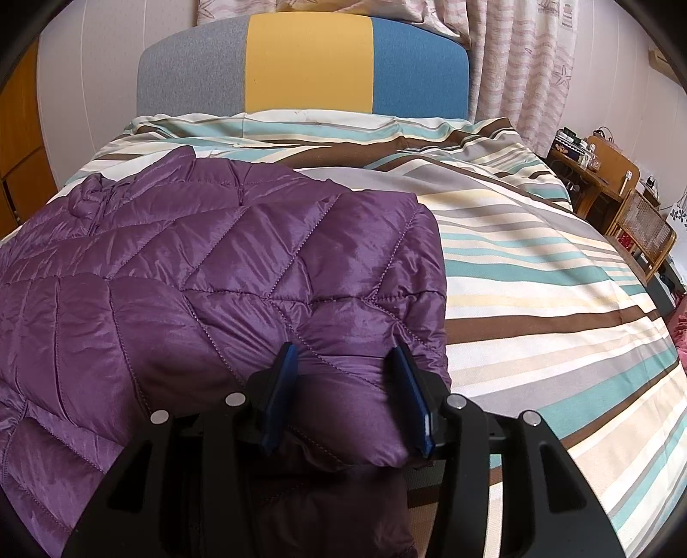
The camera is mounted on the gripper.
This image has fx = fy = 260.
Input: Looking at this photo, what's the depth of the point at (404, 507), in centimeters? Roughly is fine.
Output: 7
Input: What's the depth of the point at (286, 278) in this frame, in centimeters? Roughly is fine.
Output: 13
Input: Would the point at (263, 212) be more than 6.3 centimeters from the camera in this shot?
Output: Yes.
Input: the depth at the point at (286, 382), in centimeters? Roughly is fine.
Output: 9
